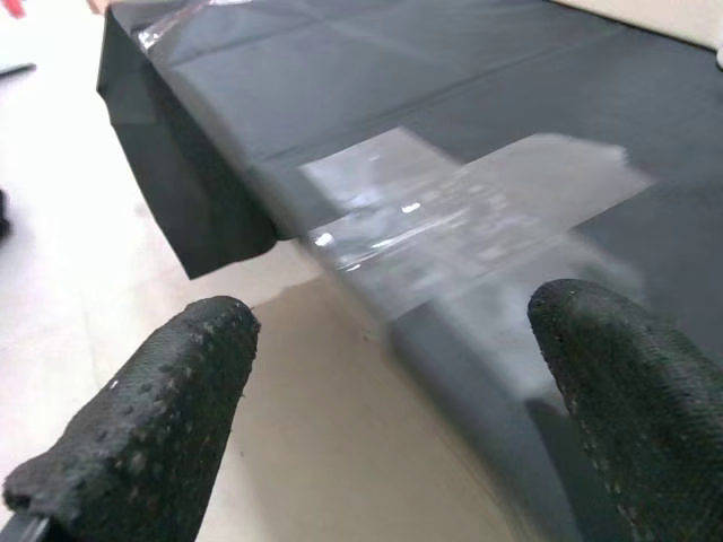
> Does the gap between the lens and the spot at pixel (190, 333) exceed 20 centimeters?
Nope
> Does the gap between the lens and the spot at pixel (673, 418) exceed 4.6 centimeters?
Yep
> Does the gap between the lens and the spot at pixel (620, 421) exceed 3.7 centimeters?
Yep
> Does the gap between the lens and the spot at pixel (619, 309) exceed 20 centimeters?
Nope
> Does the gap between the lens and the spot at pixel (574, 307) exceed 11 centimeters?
Nope
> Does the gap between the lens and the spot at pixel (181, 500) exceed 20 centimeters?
Nope
